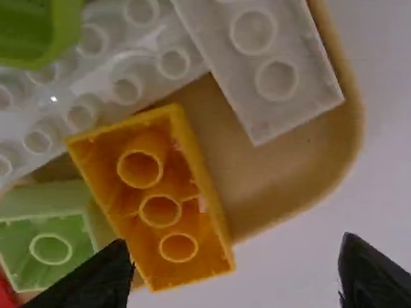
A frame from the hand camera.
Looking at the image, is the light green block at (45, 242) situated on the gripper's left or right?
left
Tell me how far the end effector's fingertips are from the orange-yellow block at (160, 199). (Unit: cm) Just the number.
2.9
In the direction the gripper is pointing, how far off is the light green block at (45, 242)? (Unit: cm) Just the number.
0.8
